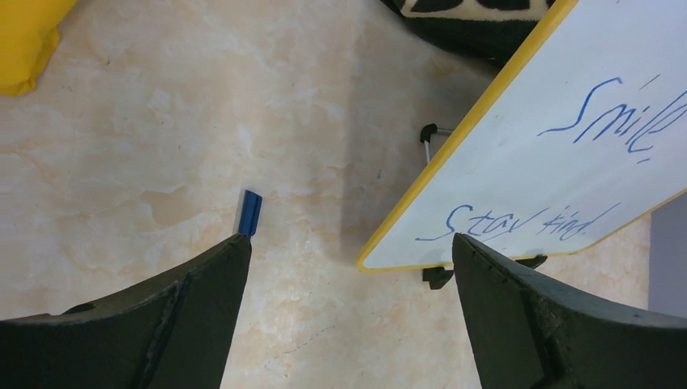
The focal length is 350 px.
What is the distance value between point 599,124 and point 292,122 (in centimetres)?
22.8

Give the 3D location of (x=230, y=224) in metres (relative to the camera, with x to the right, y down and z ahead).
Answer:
(-0.095, 0.024, 0.280)

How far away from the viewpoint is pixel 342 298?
32.5 centimetres

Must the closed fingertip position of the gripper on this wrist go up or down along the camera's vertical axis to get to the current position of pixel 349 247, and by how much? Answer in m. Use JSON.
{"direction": "down", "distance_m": 0.031}

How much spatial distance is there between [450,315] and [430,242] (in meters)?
0.135

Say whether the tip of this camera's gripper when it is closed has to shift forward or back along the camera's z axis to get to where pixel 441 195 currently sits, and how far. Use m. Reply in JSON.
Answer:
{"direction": "forward", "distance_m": 0.090}

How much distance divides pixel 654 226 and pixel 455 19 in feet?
1.994

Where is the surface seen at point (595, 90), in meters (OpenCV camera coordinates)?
(0.137, -0.058, 0.192)

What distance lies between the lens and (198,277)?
0.338 feet

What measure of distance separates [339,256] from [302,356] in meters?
0.092

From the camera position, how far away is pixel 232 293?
12.8 centimetres

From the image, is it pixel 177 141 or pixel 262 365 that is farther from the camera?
pixel 262 365

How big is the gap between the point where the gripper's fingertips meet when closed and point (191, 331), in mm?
71

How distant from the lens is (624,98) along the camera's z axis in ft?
0.672

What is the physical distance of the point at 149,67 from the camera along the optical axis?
0.256 m

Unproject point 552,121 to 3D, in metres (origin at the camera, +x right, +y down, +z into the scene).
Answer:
(0.120, -0.043, 0.204)

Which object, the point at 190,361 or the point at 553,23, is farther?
the point at 553,23

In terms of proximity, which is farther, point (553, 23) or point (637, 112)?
point (637, 112)

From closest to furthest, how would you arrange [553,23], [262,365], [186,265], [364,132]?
[186,265] < [553,23] < [262,365] < [364,132]

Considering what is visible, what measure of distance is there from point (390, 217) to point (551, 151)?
116 millimetres

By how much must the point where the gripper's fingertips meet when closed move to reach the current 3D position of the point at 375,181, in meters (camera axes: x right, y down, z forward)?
(0.026, -0.033, 0.199)

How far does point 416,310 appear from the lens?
36.6 centimetres

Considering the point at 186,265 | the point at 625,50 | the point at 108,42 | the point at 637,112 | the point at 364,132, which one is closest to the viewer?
the point at 186,265

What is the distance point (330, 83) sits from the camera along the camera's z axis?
1.078 feet

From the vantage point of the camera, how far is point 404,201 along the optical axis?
0.236m

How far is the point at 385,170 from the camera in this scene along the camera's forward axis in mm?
355

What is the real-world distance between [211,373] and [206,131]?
206 millimetres
